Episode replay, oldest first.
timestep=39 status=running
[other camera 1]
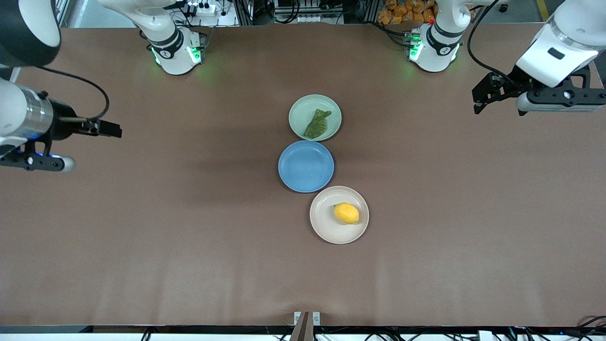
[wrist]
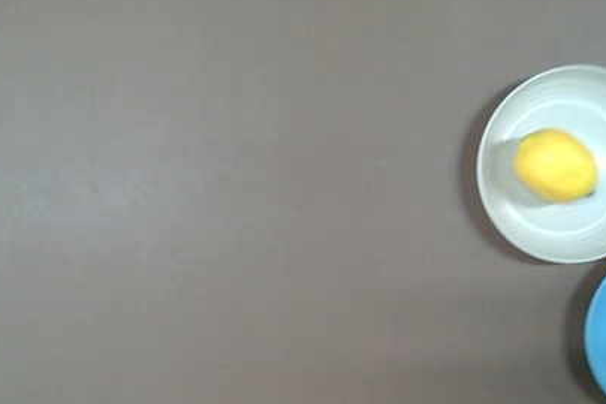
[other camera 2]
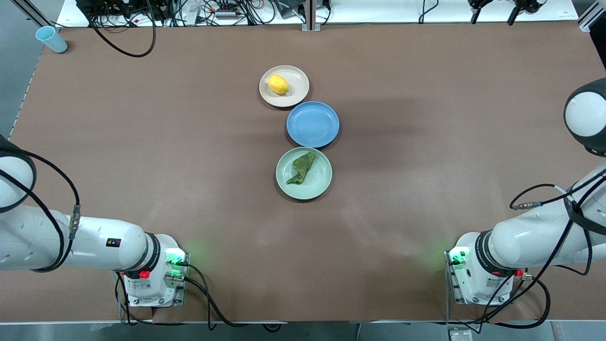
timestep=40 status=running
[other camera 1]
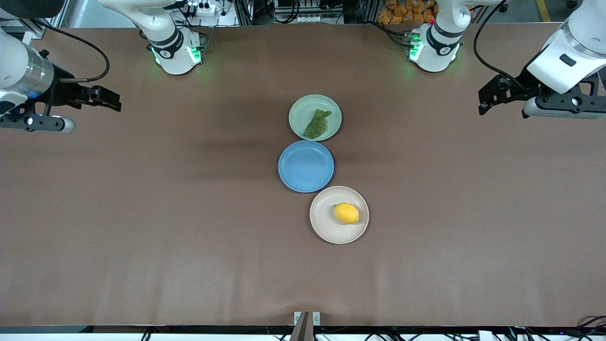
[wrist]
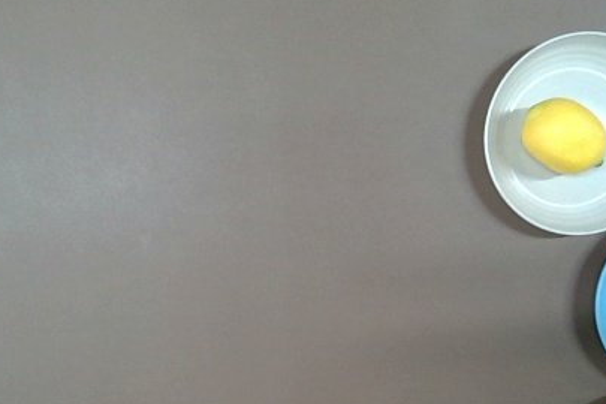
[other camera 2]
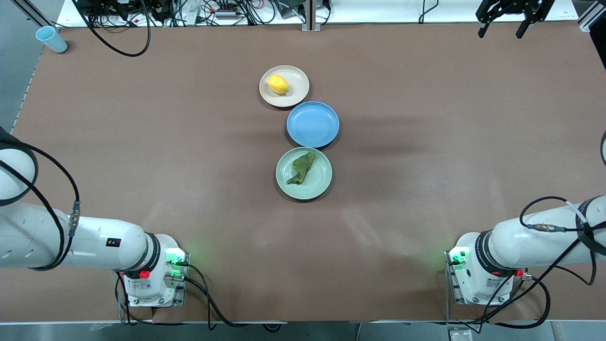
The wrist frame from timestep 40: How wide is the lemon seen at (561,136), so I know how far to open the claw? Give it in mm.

81 mm

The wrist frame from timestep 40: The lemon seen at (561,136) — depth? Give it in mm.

533 mm

